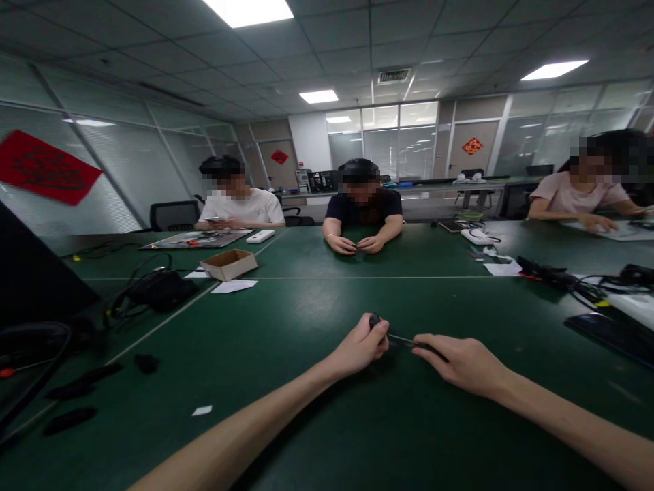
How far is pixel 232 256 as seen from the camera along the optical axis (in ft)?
2.52

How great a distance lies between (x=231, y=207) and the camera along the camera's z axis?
1.48 m

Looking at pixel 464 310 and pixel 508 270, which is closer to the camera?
pixel 464 310

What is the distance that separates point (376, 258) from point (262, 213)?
3.193 ft

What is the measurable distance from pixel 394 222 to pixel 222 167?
107.5cm

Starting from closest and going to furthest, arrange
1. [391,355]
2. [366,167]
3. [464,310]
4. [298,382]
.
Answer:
[298,382], [391,355], [464,310], [366,167]

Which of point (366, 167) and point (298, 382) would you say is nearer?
point (298, 382)

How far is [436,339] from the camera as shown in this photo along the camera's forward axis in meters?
0.29

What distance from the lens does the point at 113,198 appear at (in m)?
3.43

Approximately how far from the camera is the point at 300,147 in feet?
16.84

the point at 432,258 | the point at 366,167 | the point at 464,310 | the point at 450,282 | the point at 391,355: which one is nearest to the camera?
the point at 391,355

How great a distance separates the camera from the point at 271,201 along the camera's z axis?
1.41 m

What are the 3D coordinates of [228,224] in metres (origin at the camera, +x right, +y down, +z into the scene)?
(-0.506, -0.145, 1.179)

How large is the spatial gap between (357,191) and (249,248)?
590 millimetres

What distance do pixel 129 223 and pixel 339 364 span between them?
451.3 cm

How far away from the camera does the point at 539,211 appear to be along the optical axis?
3.381 ft

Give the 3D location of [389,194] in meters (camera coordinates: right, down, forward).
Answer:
(0.315, -0.335, 1.026)

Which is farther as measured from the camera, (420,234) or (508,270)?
(420,234)

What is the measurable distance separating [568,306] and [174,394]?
2.488 feet

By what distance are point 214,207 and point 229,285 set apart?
41.57 inches

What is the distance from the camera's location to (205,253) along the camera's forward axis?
0.97 meters

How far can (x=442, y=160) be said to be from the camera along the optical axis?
459.1cm

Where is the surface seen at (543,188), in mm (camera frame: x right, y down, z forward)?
(1180, -416, 1020)
